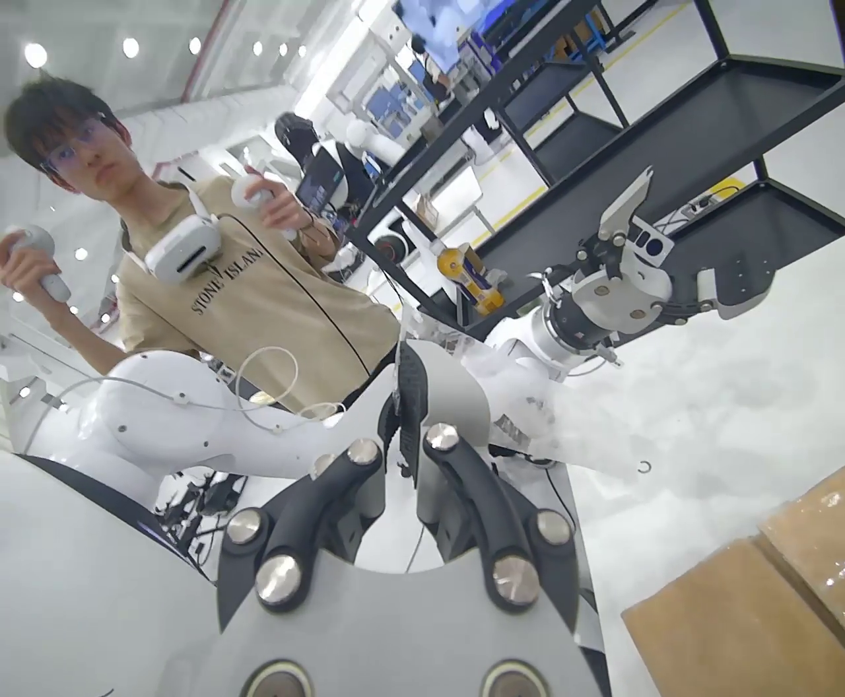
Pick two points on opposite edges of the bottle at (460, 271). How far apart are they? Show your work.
Physical size ≈ 19.9 cm
Opposite edges: (432, 242), (497, 309)
Size in the image = √((497 - 432)² + (309 - 242)²) = 93 px
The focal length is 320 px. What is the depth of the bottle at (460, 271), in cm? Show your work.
Distance = focal length × physical size / size in the image = 320 × 19.9 / 93 = 68.5 cm
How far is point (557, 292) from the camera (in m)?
0.323
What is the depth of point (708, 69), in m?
0.560
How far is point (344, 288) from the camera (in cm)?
74.9
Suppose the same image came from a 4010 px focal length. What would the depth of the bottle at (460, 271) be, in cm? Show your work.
Distance = focal length × physical size / size in the image = 4010 × 19.9 / 93 = 858.1 cm
